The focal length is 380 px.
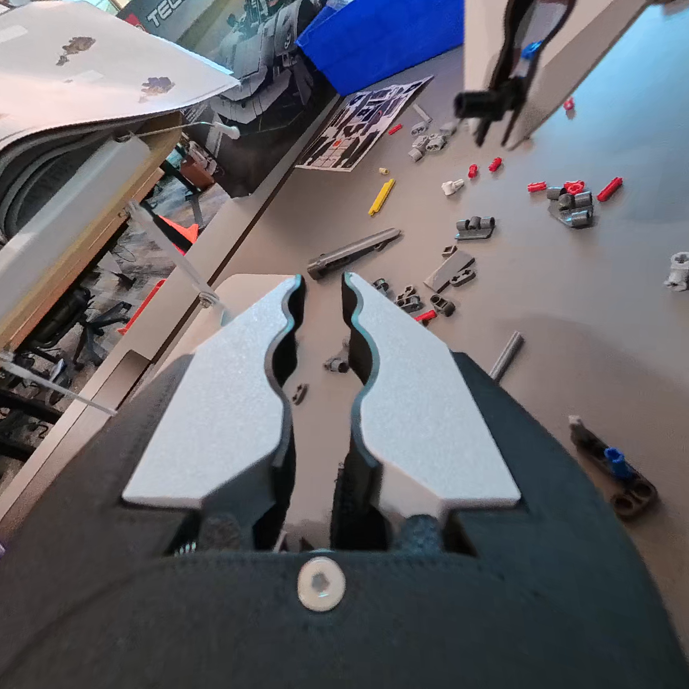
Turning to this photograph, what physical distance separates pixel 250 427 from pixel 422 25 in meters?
0.54

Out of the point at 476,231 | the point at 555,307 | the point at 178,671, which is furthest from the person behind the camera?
the point at 476,231

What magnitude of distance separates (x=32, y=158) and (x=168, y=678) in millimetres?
290

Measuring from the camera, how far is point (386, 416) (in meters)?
0.08

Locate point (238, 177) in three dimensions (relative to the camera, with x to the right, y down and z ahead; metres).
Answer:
(-0.166, -0.261, 0.570)

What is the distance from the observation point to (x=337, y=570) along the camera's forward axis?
5.3 cm

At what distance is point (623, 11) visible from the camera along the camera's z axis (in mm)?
109

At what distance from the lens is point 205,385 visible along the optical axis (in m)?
0.09

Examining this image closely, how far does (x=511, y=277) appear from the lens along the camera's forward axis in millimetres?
225

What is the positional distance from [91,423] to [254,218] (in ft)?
1.11

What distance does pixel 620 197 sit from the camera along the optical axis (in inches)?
8.38

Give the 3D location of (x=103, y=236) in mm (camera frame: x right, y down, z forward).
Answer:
(-966, -433, 1452)

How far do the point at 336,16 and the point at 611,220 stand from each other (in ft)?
1.50

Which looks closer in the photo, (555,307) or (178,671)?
(178,671)

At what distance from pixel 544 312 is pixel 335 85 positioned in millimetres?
542

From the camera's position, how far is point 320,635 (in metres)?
0.05

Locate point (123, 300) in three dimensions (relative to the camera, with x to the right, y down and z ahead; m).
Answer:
(-2.147, -0.439, 3.579)

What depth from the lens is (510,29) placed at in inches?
4.70

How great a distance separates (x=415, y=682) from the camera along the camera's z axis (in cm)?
4.5

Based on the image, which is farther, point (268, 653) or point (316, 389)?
point (316, 389)

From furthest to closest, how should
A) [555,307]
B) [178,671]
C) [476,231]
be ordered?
[476,231] → [555,307] → [178,671]

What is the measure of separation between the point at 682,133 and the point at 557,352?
0.481ft

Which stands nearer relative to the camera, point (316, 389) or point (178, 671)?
point (178, 671)
